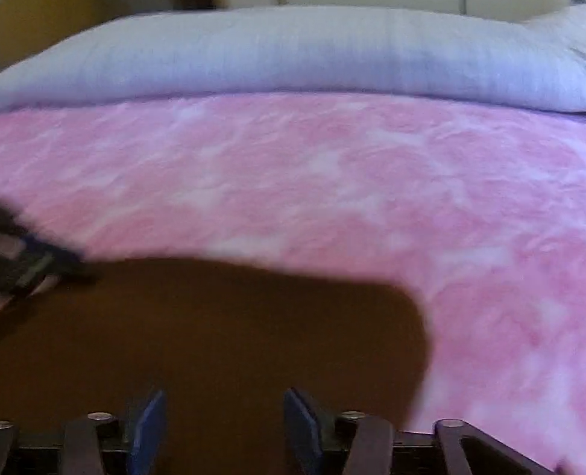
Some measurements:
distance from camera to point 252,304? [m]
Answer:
Roughly 0.274 m.
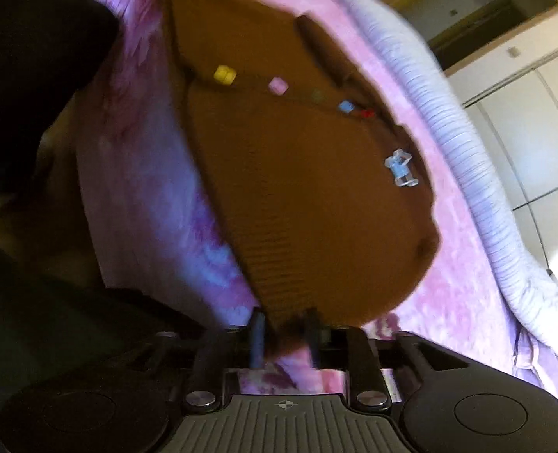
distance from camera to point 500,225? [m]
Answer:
Roughly 0.698 m.
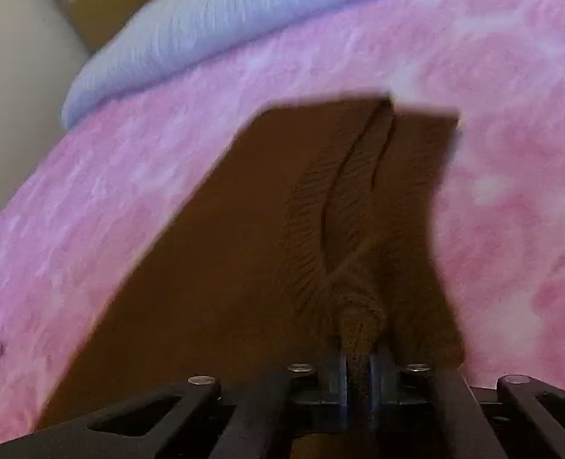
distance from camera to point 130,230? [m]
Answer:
Roughly 0.451 m.
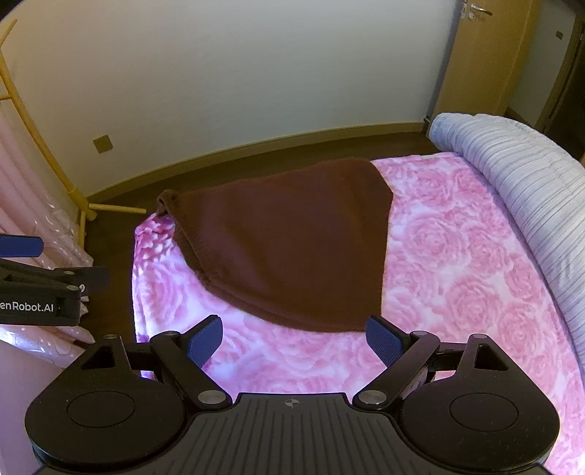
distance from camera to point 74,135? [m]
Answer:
Roughly 0.835 m.
